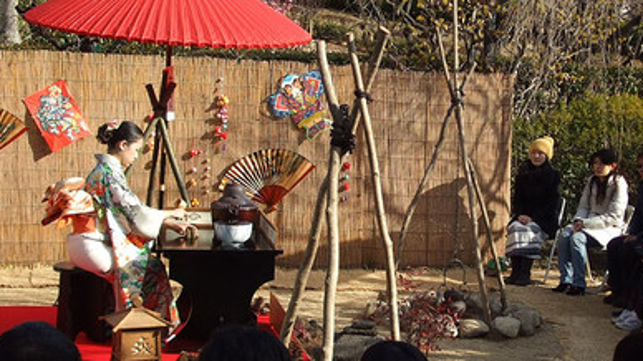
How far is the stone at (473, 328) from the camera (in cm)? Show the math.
Edges: (458, 328), (489, 328)
Physical size ≈ 22.7 cm
Size in pixels = 489 − 458 = 31 px
Focal length ≈ 1040 px
Depth = focal length × physical size ÷ size in pixels = 1040 × 22.7 ÷ 31 = 761.5 cm
